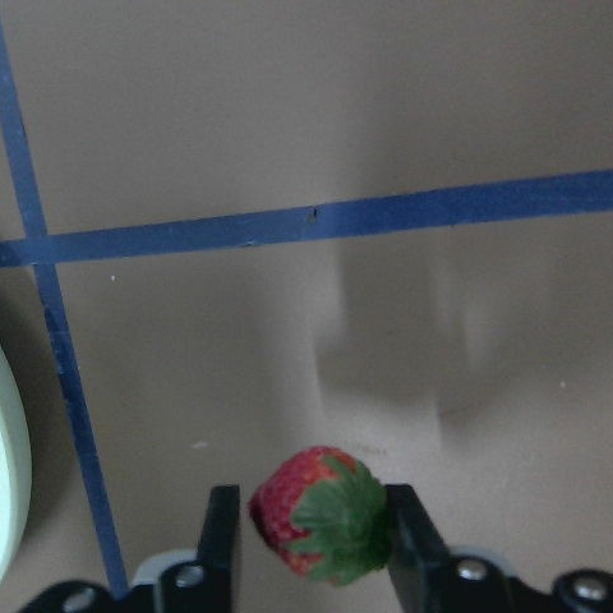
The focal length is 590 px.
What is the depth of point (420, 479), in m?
0.178
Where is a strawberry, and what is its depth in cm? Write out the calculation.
Pixel: (319, 511)
Edge pixels: (279, 469), (378, 568)
Apparent size = sqrt((378 - 279)^2 + (568 - 469)^2) = 140 px
Actual size: about 3.3 cm
Depth = focal length * actual size / apparent size = 590 * 3.3 / 140 = 13.9 cm
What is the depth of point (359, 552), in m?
0.137
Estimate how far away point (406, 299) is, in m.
0.165
